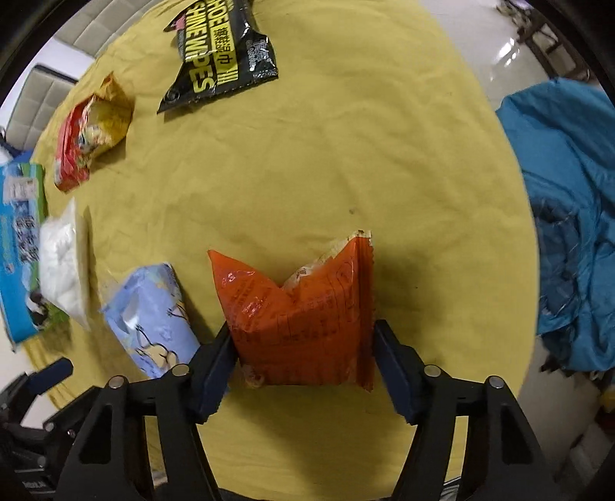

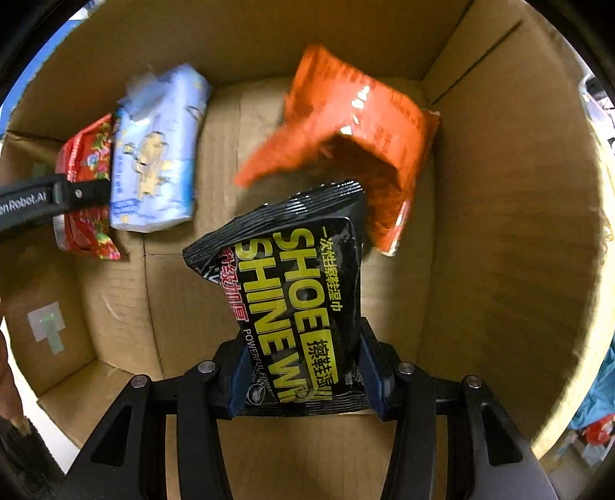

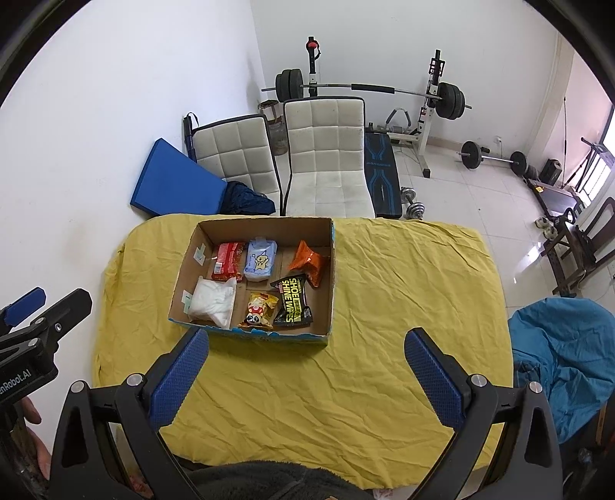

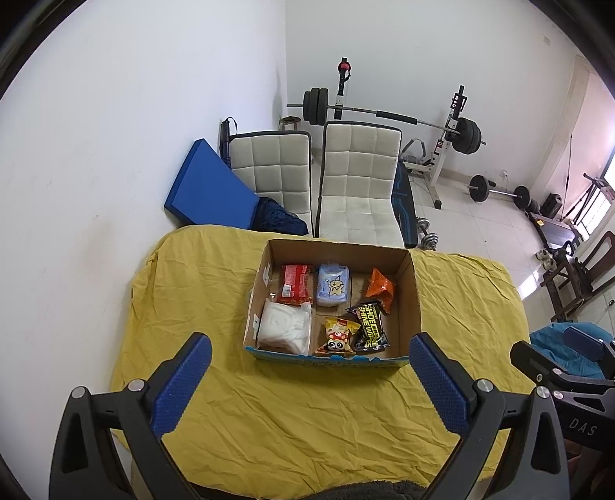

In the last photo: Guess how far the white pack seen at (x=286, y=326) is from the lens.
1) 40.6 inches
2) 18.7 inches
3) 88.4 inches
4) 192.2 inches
2

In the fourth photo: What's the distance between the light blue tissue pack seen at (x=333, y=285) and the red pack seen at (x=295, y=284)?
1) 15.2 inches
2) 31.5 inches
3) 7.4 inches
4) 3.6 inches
4

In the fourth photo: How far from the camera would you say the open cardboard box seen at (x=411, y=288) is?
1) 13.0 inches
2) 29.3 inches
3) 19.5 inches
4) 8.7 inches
3

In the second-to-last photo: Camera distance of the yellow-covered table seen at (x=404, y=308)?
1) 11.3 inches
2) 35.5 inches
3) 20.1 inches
3

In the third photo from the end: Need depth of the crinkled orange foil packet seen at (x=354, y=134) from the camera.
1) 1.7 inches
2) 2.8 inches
2

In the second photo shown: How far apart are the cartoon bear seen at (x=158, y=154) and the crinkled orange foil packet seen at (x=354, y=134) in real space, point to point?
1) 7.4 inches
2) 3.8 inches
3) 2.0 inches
2

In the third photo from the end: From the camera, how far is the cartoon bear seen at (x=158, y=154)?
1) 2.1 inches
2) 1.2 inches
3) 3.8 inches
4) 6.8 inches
3

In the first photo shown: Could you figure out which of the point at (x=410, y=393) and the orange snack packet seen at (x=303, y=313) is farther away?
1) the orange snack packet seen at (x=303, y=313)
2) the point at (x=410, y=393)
1

